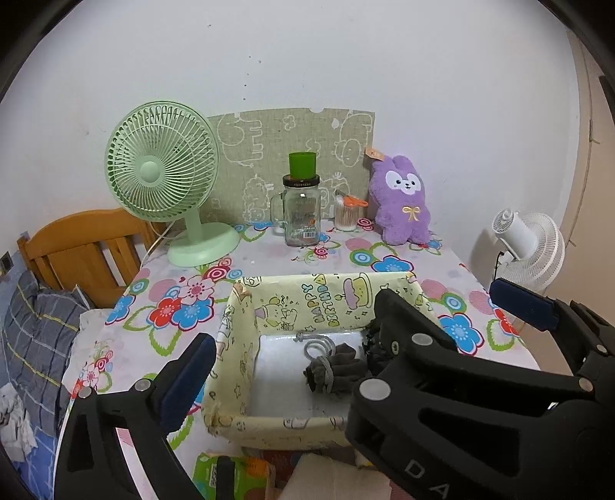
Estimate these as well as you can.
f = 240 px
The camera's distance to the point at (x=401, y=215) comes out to 0.472 m.
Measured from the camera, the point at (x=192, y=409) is 0.210 m away.
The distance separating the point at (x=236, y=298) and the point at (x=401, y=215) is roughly 0.392 m.
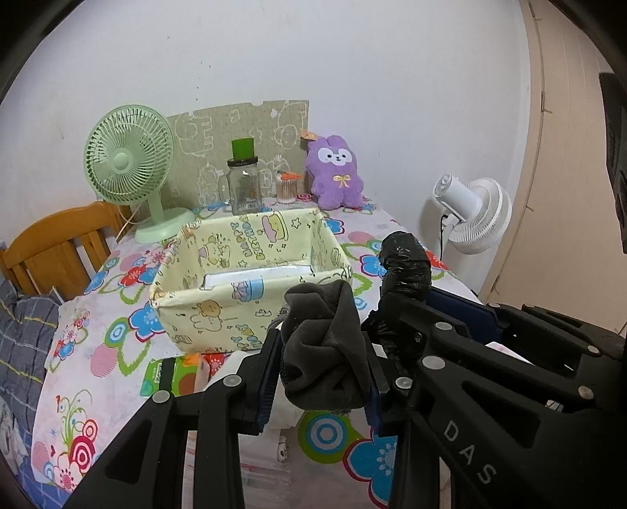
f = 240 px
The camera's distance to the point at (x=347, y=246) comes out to 0.443 m.
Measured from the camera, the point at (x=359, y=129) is 0.621 m away.
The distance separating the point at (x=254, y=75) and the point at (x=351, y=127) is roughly 0.318 m.
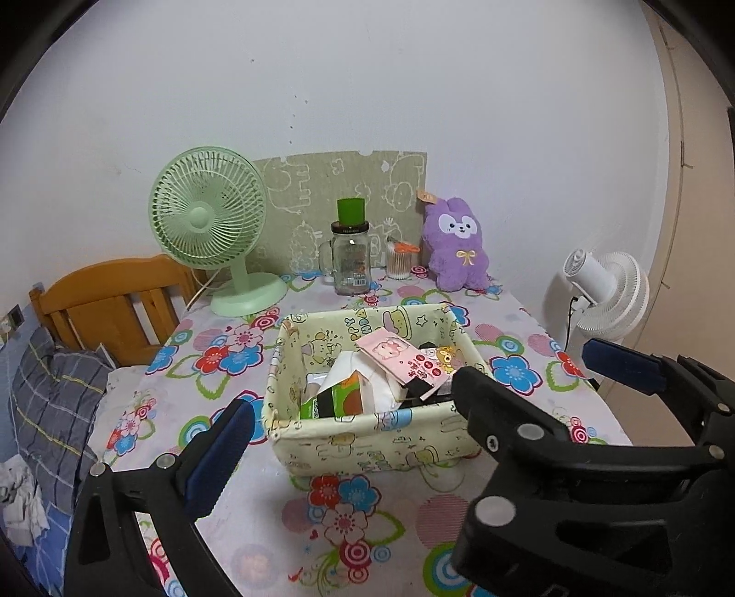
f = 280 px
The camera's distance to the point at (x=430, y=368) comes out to 0.258 m.
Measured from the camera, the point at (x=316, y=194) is 0.587 m away.
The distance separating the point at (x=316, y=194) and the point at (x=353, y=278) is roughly 0.224 m.
